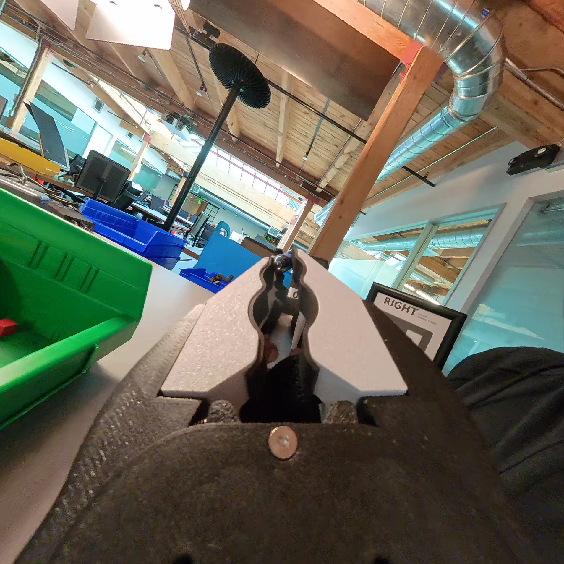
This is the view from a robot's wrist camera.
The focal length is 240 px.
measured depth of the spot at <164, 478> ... 4.5cm.
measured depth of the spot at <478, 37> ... 132.4cm.
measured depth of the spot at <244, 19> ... 192.7cm.
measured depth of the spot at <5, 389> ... 11.2cm.
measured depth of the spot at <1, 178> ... 41.9cm.
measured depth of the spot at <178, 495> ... 4.3cm.
